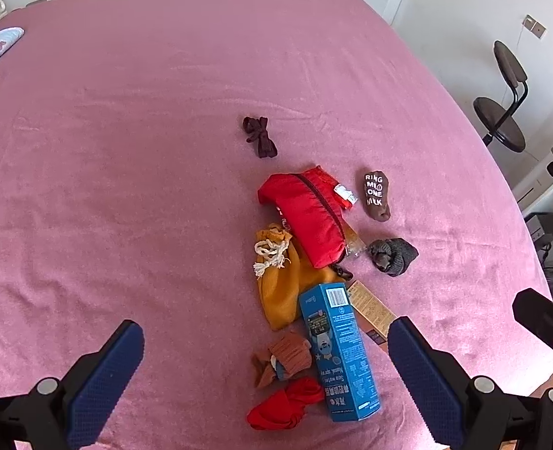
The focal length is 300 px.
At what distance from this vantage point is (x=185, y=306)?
386 mm

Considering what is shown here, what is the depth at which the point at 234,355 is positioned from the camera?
360mm

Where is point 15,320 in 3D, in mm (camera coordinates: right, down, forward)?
(-399, 141, 317)

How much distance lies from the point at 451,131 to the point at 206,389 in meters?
0.84

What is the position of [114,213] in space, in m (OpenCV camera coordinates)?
(-0.260, -0.021, 0.441)

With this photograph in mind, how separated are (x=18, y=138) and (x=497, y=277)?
3.564 feet

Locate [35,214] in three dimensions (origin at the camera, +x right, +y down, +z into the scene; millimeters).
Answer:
(-429, -24, 416)

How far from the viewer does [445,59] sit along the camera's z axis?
73.21 inches

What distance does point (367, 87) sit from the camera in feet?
2.44

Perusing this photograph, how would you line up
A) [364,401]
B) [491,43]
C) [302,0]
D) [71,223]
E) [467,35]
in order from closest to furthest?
[364,401], [71,223], [302,0], [491,43], [467,35]

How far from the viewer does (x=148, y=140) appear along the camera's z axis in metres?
0.53

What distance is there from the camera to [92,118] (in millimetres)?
540

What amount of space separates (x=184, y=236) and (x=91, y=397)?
38.1 cm

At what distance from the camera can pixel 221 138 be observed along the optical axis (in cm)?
55.1

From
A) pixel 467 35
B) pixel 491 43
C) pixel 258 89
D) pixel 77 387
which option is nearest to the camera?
pixel 77 387

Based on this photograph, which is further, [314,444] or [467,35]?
[467,35]

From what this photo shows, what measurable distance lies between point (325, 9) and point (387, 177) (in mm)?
1014

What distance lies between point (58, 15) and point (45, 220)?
118.4cm

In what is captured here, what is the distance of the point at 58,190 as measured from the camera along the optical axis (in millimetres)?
446

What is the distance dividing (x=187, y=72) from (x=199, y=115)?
18.0cm

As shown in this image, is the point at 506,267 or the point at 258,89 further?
the point at 258,89

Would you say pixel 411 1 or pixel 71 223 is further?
pixel 411 1

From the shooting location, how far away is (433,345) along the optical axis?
401 mm
